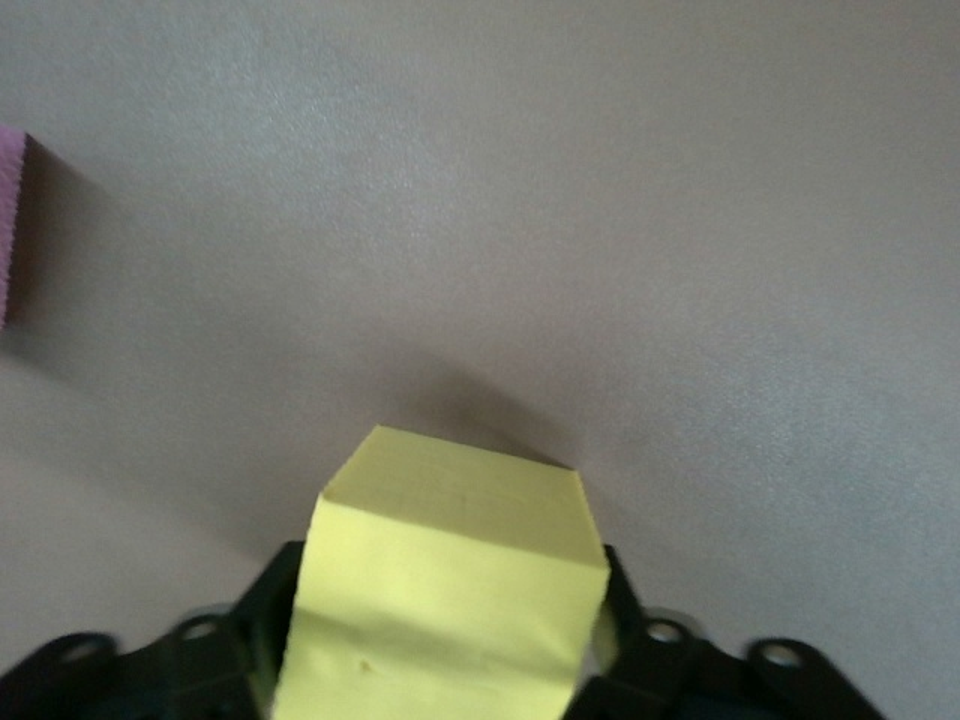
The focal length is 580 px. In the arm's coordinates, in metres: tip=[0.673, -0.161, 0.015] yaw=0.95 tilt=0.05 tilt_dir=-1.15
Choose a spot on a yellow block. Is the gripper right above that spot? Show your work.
Yellow block: pixel (443, 576)
Where the gripper would land: (448, 586)
Gap right in the picture ≈ 0.003 m
Gap up in the picture ≈ 0.025 m
Picture right, in the arm's axes = (cos(yaw), sin(yaw)) = (cos(0.95), sin(0.95)) = (0.582, 0.813)
Picture up, in the arm's axes = (-sin(yaw), cos(yaw)) = (-0.813, 0.582)
Move = gap right × picture right + gap up × picture up = 0.003 × (0.582, 0.813) + 0.025 × (-0.813, 0.582) = (-0.019, 0.017) m
Target = tip + move = (0.673, -0.161) + (-0.019, 0.017) = (0.654, -0.144) m
Length of the move = √((-0.019)² + 0.017²) = 0.025 m
Lined up (within 0.02 m)? 0.025 ≥ 0.02, so no
